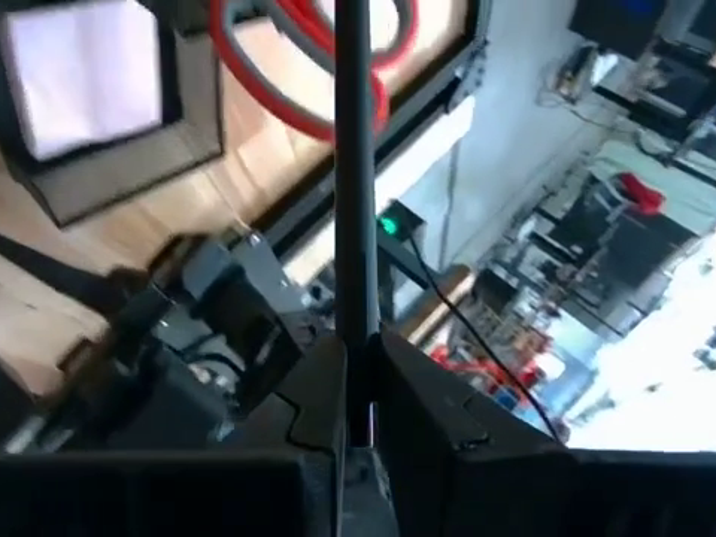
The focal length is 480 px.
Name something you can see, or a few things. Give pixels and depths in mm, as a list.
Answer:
- thin dark pen (349, 178): 111 mm

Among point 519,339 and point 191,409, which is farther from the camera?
point 519,339

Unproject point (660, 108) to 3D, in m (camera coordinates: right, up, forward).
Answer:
(2.053, 1.094, 3.444)

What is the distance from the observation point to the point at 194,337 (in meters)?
0.417

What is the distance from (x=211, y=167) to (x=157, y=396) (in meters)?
0.183

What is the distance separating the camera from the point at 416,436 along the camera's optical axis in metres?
0.070

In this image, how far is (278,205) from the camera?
0.445 m

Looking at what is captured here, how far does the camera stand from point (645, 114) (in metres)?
3.521

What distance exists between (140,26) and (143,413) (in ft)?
0.633

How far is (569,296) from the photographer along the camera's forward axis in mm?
4210

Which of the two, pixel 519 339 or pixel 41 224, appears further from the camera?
pixel 519 339

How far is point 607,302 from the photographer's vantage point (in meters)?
4.063

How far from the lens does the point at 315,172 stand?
456 millimetres

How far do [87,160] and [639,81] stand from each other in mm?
3956

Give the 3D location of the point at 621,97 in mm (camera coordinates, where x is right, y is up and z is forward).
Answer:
(1861, 1212, 3565)

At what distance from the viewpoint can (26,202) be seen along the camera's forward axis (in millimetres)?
254

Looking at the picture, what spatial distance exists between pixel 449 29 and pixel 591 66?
11.215 feet
